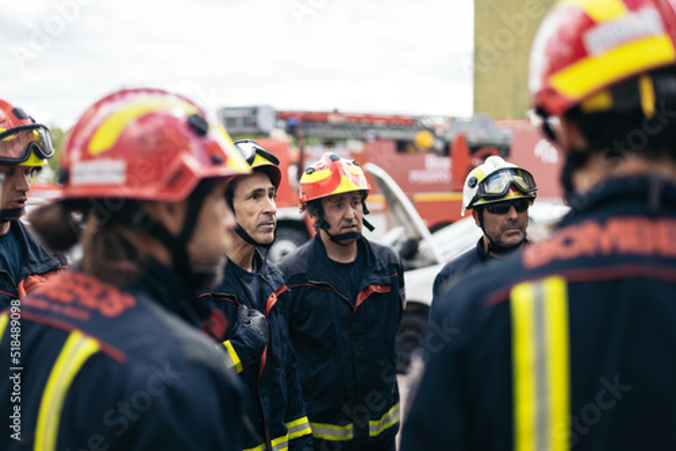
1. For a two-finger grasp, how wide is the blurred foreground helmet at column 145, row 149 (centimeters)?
~21.3 cm.
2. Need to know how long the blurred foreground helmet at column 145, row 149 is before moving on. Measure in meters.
~0.327 m.
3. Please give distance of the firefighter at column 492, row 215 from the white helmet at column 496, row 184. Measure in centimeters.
~10.4 cm.
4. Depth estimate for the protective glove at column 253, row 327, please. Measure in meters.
~2.724 m.
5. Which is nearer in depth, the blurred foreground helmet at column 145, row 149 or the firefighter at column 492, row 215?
The blurred foreground helmet.
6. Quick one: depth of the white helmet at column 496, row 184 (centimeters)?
~326.8 cm.
